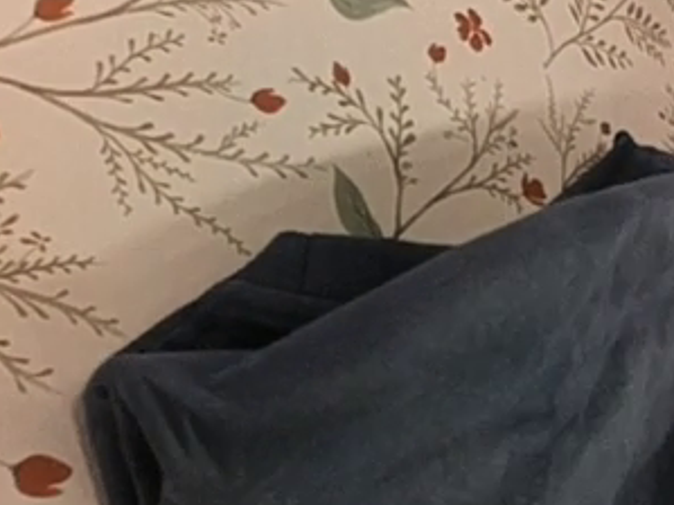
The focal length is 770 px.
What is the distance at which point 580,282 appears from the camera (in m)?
0.183

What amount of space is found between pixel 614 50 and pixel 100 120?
0.223 m

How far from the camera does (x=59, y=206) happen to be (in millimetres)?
163

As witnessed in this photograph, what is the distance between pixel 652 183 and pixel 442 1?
100 mm

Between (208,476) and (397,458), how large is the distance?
4.5 centimetres

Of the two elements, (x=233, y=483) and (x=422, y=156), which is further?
(x=422, y=156)

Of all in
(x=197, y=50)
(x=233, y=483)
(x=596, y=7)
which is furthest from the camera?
(x=596, y=7)

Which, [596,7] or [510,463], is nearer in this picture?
[510,463]

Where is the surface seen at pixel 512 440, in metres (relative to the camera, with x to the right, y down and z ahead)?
(0.042, 0.046, 0.180)

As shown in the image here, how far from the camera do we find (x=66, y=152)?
16.8cm

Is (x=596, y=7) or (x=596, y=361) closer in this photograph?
(x=596, y=361)

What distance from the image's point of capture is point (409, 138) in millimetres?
224

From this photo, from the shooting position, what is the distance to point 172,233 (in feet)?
0.579

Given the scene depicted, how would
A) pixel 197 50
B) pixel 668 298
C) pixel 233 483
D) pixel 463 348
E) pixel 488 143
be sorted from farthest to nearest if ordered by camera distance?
pixel 488 143 → pixel 668 298 → pixel 197 50 → pixel 463 348 → pixel 233 483

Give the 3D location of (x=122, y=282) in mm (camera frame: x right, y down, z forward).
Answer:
(-48, 7, 166)

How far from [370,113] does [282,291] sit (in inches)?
2.76

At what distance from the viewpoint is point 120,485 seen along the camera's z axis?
152mm

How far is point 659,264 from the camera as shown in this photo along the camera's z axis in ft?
0.669

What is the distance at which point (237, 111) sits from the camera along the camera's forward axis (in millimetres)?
196

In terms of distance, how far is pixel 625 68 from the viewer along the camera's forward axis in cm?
30.4

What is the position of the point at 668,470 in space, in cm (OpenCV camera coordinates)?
(9.5, 6.4, 20.3)

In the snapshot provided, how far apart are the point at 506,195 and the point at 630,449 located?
0.088 metres

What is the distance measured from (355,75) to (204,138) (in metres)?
0.055
